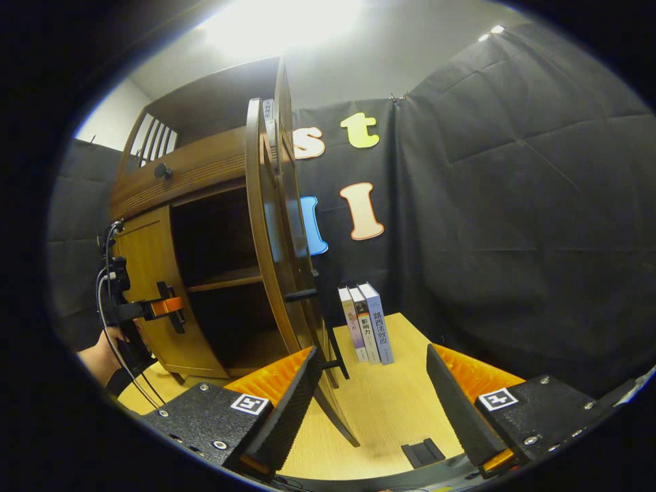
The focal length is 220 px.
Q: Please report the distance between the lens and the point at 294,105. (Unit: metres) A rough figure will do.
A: 1.13
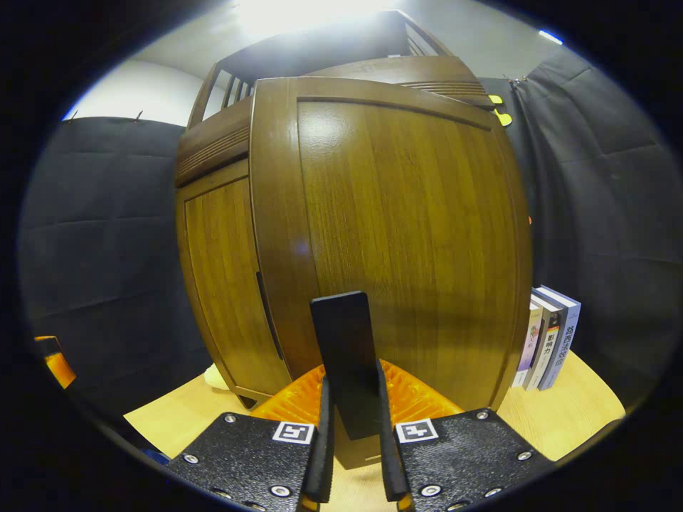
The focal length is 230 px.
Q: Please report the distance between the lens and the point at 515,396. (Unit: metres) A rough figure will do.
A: 0.31
